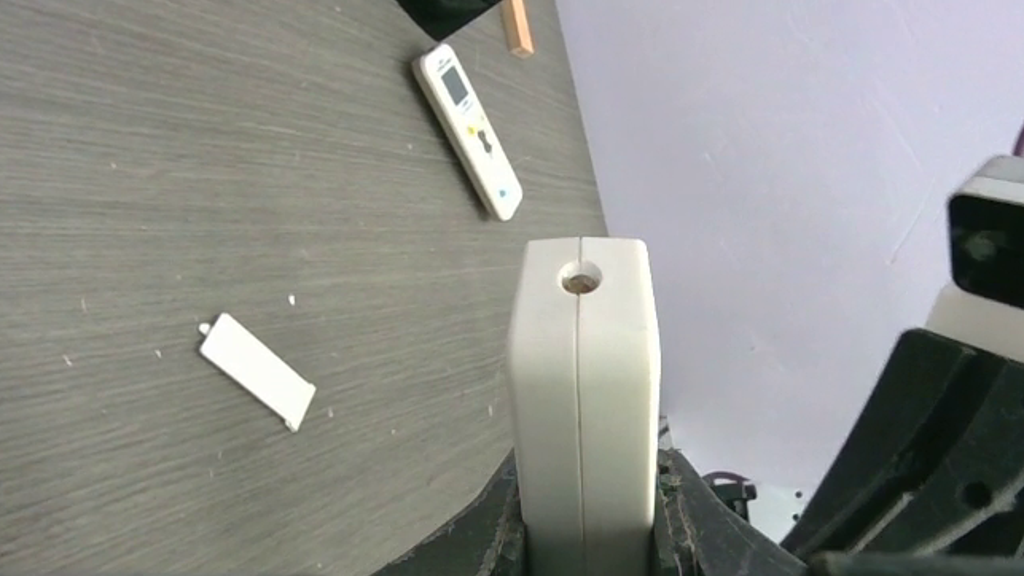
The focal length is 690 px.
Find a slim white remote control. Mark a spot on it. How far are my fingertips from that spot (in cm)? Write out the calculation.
Where the fingertips would meet: pixel (600, 459), depth ≈ 14.9 cm
Slim white remote control: pixel (438, 70), depth ≈ 49.0 cm
Forward = object depth - fingertip depth = 49.0 - 14.9 = 34.1 cm
Right of the fingertips ≈ -12.3 cm
Down from the fingertips ≈ -23.6 cm
Total distance = √(forward² + right² + down²) = √(34.1² + (-12.3)² + (-23.6)²) = 43.3 cm
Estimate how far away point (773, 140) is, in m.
0.785
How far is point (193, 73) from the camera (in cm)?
32.3
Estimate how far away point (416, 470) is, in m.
0.422
